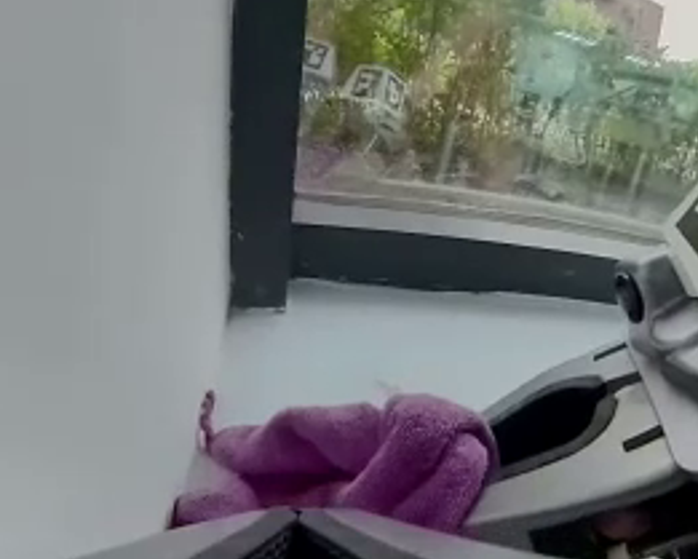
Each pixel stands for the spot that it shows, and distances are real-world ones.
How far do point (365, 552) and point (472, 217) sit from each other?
37.5 centimetres

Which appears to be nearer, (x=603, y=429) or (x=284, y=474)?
(x=603, y=429)

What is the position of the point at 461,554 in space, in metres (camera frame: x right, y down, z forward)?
(0.024, 0.055, 0.072)

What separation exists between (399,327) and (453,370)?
5.6cm

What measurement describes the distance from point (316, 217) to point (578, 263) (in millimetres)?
255

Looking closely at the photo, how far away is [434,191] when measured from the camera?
425 millimetres

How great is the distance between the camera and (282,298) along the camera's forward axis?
301 millimetres

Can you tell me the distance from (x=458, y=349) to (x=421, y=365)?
0.133 feet

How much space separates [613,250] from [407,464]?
0.397 metres

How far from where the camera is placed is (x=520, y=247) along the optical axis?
0.363 metres

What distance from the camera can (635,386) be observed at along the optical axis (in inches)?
4.77

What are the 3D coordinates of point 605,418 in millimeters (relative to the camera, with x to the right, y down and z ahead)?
(82, 42, 115)

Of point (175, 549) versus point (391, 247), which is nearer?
point (175, 549)

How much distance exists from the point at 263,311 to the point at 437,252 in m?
0.159

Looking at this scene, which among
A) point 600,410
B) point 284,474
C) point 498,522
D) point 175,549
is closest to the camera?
point 175,549

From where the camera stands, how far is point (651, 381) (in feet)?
0.385

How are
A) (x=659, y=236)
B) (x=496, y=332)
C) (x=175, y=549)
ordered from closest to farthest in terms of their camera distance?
(x=175, y=549) < (x=496, y=332) < (x=659, y=236)

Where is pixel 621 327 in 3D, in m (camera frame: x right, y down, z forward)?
(0.275, 0.043, 0.375)

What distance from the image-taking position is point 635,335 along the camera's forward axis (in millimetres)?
135

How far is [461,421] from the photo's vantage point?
12.6 centimetres

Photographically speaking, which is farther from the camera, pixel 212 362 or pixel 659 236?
pixel 659 236

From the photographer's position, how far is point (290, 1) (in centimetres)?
21.1

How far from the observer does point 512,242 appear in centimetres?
36.3
